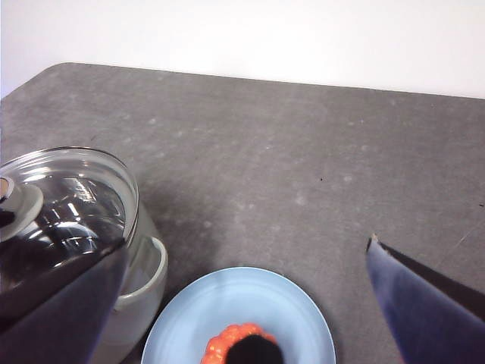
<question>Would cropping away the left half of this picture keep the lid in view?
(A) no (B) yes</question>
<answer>(A)</answer>
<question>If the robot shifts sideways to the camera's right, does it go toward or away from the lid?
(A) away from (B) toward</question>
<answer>(A)</answer>
